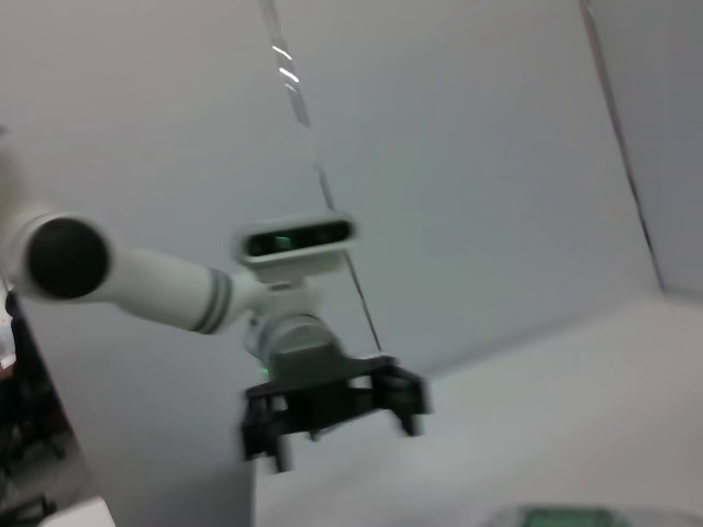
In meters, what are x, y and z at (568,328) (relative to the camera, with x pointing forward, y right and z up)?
(0.927, 0.291, -0.089)

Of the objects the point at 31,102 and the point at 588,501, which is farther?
the point at 31,102

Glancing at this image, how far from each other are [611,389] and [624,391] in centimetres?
1.6

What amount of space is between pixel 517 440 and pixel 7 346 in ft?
16.393

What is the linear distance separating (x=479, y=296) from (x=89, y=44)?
1.940ft

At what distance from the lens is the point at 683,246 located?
85.3 cm

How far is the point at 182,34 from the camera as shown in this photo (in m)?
0.830

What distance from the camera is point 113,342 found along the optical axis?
0.843 meters

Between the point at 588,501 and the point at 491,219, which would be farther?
the point at 491,219

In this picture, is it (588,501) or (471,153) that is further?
(471,153)

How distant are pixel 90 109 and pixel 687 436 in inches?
28.94

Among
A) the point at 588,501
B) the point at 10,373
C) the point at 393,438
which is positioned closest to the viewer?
the point at 588,501

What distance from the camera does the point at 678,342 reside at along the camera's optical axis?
75.8 cm

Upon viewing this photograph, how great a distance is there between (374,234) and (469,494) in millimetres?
401

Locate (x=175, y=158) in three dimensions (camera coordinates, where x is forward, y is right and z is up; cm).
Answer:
(83.9, -23.1, 13.4)

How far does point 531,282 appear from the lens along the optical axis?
917mm

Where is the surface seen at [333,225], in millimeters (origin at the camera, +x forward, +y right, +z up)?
(592, -23, 35)

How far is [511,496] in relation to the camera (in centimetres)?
54.9

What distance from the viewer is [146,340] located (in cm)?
84.8

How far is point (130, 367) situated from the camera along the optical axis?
0.848 metres

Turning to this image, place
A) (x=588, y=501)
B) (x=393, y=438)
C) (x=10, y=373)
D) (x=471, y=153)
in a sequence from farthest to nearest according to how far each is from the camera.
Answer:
(x=10, y=373)
(x=471, y=153)
(x=393, y=438)
(x=588, y=501)

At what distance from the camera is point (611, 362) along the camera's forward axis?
763 mm

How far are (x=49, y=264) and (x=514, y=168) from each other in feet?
2.020
